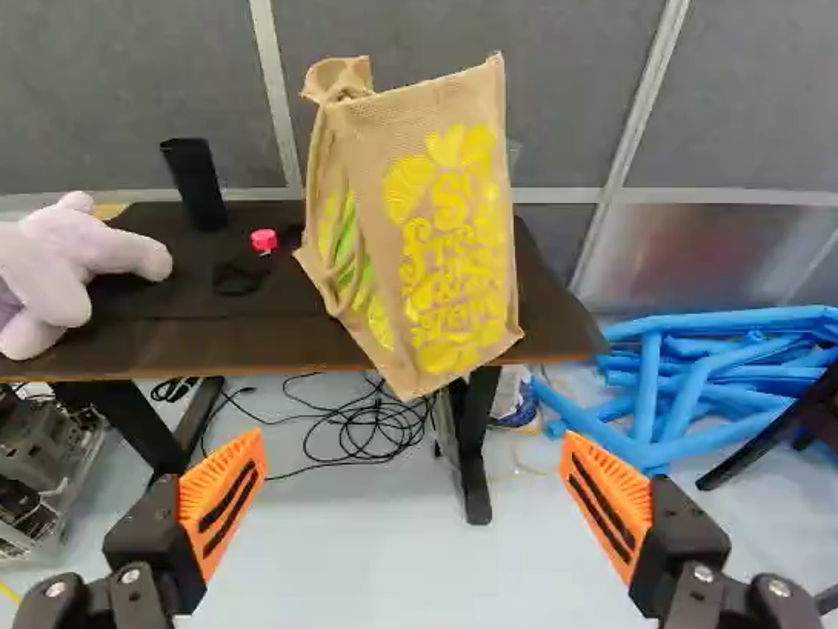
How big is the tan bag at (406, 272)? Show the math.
Actual size ≈ 34.8 cm
Edge pixels: (393, 90), (415, 398)
Apparent size = sqrt((415 - 393)^2 + (398 - 90)^2) = 309 px
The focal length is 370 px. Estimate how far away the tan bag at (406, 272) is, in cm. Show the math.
Depth = focal length * actual size / apparent size = 370 * 34.8 / 309 = 41.7 cm
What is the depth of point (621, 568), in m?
0.13
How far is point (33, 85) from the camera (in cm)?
80.7
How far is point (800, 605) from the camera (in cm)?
9.4
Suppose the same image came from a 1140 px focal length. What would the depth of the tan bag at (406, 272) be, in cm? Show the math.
Depth = focal length * actual size / apparent size = 1140 * 34.8 / 309 = 128.4 cm
